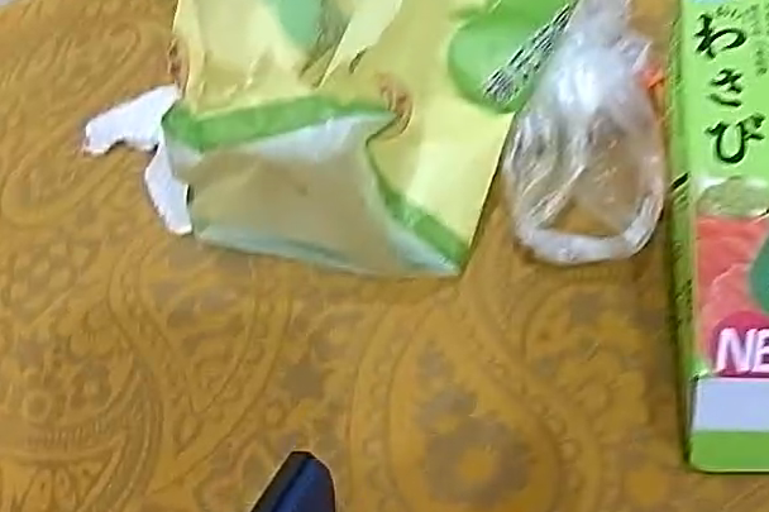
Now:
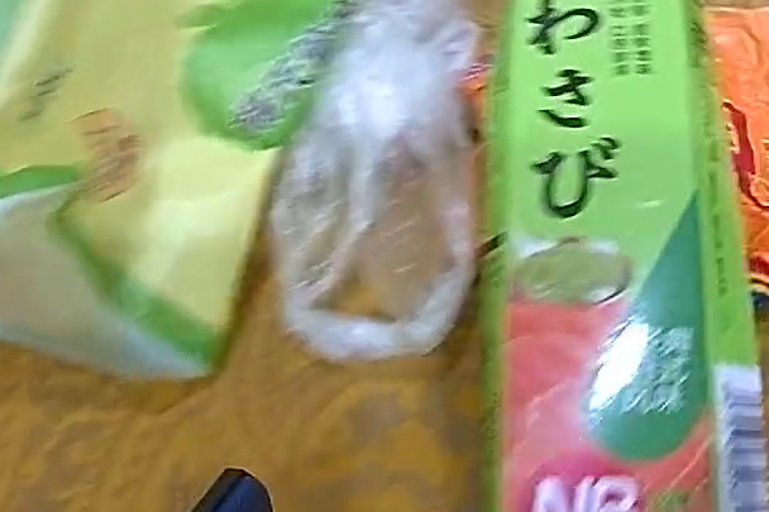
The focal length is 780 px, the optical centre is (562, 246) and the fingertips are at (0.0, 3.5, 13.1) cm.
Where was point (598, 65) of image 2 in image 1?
[746, 66]
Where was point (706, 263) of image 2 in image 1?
out of view
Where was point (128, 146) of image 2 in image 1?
[403, 102]
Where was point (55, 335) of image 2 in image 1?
[327, 243]
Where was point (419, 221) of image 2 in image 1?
[621, 169]
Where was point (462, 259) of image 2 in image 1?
[656, 192]
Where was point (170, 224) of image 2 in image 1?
[431, 162]
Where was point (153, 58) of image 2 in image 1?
[428, 39]
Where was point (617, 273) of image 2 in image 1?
[767, 199]
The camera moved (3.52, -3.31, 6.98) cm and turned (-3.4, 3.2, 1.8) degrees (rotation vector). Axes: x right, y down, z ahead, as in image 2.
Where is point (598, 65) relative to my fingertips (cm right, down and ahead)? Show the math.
Same point in image 1: (746, 66)
Lens distortion: too large to triangulate
Depth ≈ 16.8 cm
Right of the camera = (x - centre x) × depth / focal length = (598 - 562) × 16.8 / 780 = 0.8 cm
Down from the camera = (y - centre y) × depth / focal length = (65 - 246) × 16.8 / 780 = -3.9 cm
Offset = (right, down, depth) - fingertips = (0.8, -3.9, 16.8) - (0.0, 3.5, 13.1) = (0.8, -7.4, 3.7) cm
Between the fingers? no
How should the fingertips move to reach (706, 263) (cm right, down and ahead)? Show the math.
Same point in image 1: out of view, so can't triangulate
Depth ≈ 15.0 cm
Right of the camera = (x - centre x) × depth / focal length = (706 - 562) × 15.0 / 780 = 2.8 cm
Down from the camera = (y - centre y) × depth / focal length = (263 - 246) × 15.0 / 780 = 0.3 cm
Offset = (right, down, depth) - fingertips = (2.8, 0.3, 15.0) - (0.0, 3.5, 13.1) = (2.8, -3.2, 1.9) cm
Between the fingers? no
